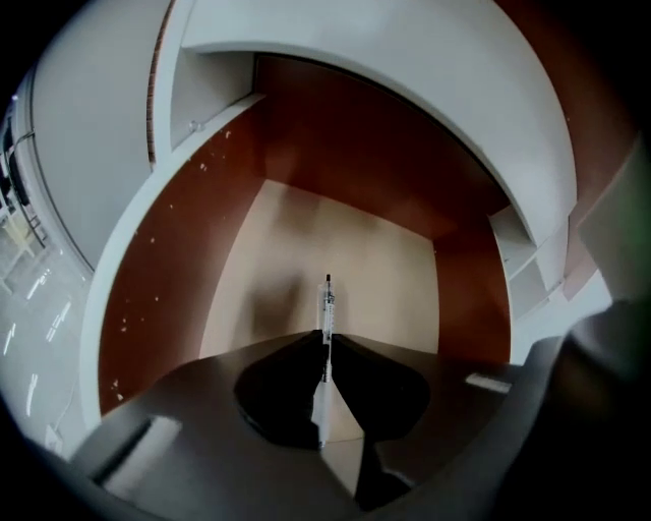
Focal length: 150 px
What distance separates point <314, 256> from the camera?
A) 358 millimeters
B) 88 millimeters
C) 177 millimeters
C

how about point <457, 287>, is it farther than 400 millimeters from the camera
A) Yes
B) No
B

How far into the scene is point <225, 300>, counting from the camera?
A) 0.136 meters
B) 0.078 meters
A

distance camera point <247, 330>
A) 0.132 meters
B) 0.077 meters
A

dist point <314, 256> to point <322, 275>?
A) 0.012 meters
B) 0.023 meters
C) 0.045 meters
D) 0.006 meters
B

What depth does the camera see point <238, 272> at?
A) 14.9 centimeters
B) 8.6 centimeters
A

